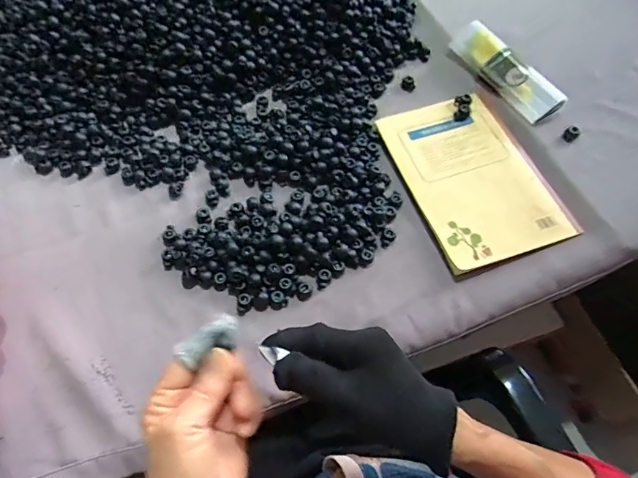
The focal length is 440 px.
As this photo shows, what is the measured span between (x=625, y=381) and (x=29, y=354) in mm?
900

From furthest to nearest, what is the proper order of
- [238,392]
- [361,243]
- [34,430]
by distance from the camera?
[361,243]
[34,430]
[238,392]

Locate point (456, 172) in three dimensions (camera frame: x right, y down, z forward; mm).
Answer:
(153, -76, 519)

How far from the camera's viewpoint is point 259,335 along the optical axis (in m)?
0.421

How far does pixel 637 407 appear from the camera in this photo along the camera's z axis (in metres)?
0.816

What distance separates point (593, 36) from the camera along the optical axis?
2.689 ft

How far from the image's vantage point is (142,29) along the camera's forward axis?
0.527 metres

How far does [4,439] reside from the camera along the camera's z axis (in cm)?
35.2

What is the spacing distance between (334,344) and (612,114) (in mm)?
467

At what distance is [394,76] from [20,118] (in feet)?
1.555

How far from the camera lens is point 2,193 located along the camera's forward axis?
1.535 ft

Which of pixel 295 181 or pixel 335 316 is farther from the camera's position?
pixel 295 181

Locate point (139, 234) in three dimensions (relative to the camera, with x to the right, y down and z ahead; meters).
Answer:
(-0.197, -0.005, 0.459)

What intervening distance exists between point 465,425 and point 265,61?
1.518ft

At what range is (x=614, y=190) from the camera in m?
0.885

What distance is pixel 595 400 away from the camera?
0.857m

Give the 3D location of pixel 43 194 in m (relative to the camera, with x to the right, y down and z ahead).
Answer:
(-0.317, -0.052, 0.473)

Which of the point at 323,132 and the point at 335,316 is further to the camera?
the point at 323,132

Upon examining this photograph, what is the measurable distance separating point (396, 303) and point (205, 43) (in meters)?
0.385

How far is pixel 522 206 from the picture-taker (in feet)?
1.634

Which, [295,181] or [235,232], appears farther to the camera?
[295,181]

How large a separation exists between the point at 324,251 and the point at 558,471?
9.81 inches

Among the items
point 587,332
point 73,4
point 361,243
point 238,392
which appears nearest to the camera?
point 238,392
